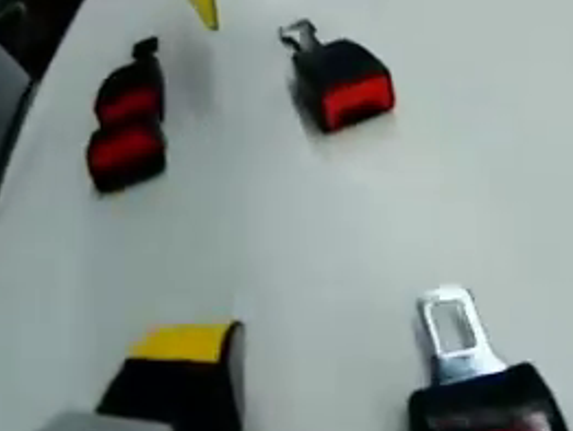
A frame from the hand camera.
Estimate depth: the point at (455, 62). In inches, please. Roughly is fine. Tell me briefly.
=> Roughly 12 in from the viewpoint.
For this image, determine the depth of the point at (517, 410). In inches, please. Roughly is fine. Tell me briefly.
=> 5 in, roughly.
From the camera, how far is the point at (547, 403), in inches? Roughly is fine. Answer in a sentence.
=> That's 5 in.
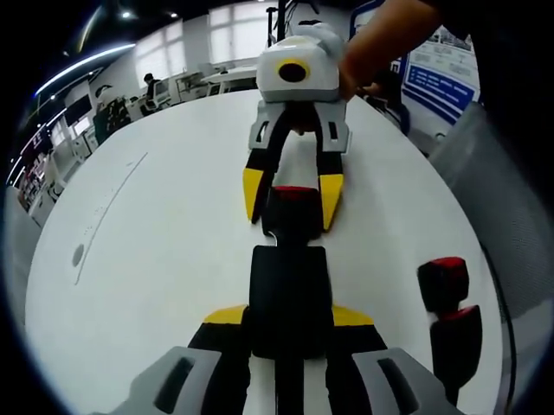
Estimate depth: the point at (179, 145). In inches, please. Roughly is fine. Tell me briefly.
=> Roughly 11 in from the viewpoint.
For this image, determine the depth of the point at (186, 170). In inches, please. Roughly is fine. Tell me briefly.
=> 9 in, roughly.
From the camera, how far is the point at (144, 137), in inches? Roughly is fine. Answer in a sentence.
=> That's 14 in.
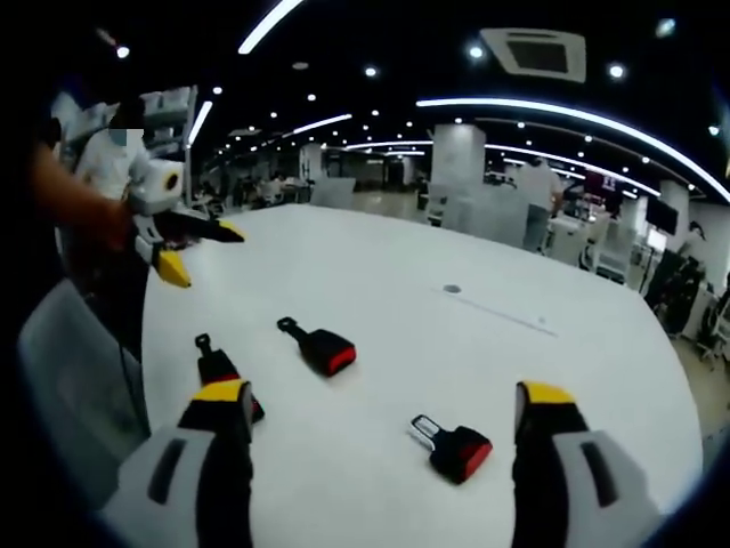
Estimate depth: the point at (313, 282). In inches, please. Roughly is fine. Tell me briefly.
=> Roughly 21 in from the viewpoint.
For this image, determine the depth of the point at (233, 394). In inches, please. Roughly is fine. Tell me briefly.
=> 3 in, roughly.
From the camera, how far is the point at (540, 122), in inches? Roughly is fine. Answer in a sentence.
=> That's 117 in.
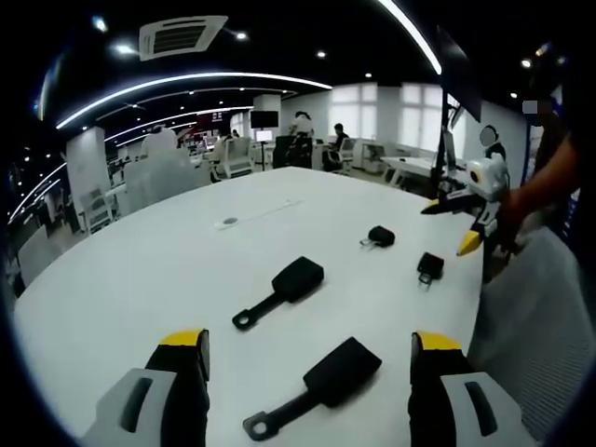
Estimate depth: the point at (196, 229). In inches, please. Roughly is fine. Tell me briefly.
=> Roughly 20 in from the viewpoint.
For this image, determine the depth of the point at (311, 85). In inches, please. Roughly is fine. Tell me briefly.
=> 175 in, roughly.
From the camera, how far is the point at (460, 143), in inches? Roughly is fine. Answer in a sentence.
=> That's 104 in.
